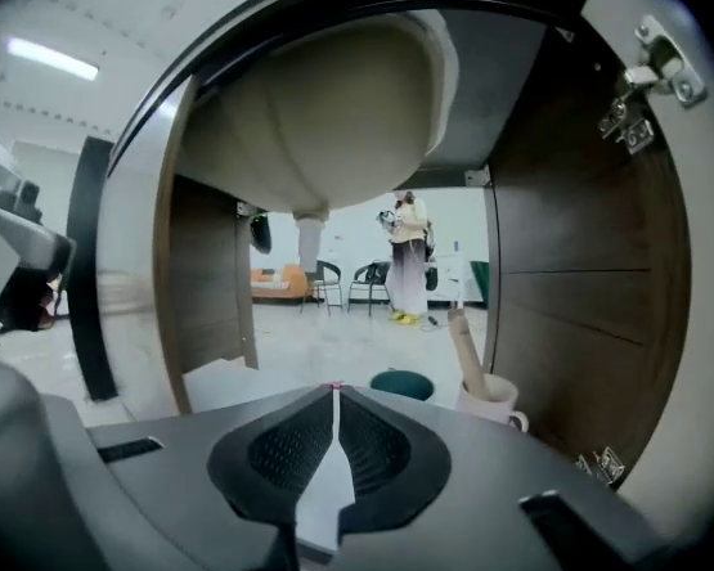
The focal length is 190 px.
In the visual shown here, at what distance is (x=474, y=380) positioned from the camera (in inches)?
9.77

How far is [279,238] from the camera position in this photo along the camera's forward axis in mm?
3594

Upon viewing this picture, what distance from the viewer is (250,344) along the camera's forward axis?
611 millimetres

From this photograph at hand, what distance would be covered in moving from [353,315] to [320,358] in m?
1.258

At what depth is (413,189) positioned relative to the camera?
0.470 metres

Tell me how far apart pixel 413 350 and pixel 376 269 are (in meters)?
1.506

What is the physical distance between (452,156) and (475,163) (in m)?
0.072

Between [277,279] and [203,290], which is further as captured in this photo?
[277,279]

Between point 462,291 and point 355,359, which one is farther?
point 462,291

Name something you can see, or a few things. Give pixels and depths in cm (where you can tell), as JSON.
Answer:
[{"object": "white mug", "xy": [493, 405]}, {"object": "teal cup", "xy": [403, 385]}, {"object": "upright stick", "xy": [461, 344], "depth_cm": 27.2}]

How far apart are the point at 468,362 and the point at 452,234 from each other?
318.0 cm

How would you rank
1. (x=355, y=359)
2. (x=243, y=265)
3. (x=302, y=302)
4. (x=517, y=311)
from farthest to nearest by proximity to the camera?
1. (x=302, y=302)
2. (x=355, y=359)
3. (x=243, y=265)
4. (x=517, y=311)

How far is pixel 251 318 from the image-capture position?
2.052 feet

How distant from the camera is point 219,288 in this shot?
0.503 m

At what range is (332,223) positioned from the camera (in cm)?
332.9

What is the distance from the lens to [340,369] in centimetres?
97.6

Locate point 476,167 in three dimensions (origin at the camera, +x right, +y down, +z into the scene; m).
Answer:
(0.298, -0.290, 0.405)

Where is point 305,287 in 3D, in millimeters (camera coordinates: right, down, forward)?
(-819, 30, 3031)
